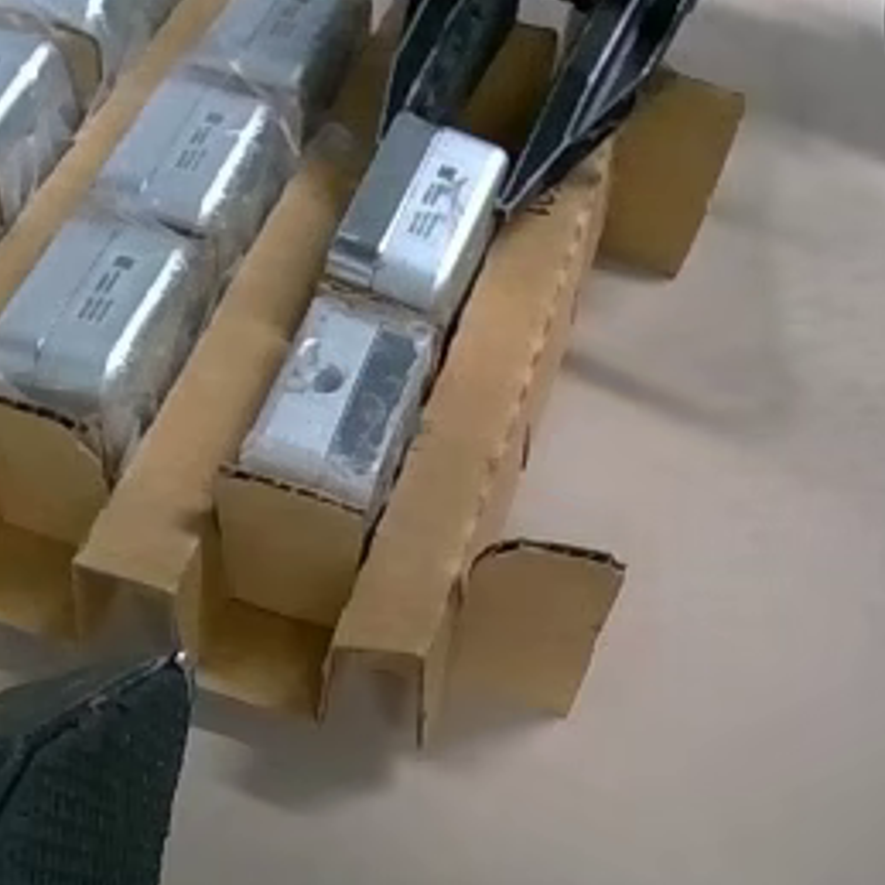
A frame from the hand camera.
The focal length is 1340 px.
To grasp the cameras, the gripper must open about 2.9 cm.
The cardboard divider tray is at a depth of 23.5 cm.
